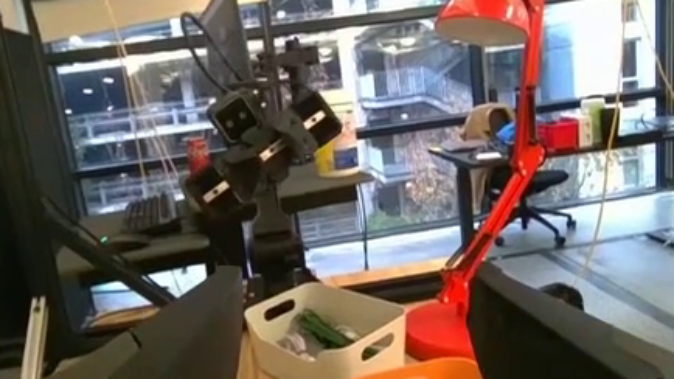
the depth at the point at <58, 78>, in feet?
11.2 ft.
What's the range from the camera to the point at <371, 75>, in feet?
12.5 ft.
So is the point at <78, 191> further from the camera than 7 ft, would you say? Reply YES or NO.
YES.
The point at <671, 286> is how far from the camera, in feet?
9.3 ft.
depth of the point at <522, 229>
Measure in feet.
13.0 ft.
Estimate the real-world distance between the point at <371, 75> and the point at <238, 289>. Measure in feet.
12.5 ft.
depth from camera for the point at <347, 216>
Measure in feet.
12.3 ft.
